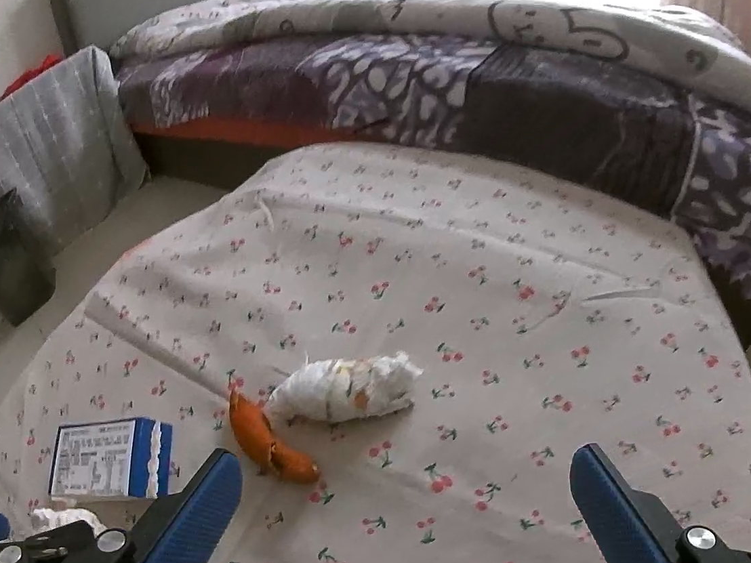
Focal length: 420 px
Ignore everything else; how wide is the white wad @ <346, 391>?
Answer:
37 millimetres.
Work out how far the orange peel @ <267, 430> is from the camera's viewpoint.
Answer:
233 millimetres.
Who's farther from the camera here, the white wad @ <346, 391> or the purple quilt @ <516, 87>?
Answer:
The purple quilt.
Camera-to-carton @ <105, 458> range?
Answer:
219 millimetres.
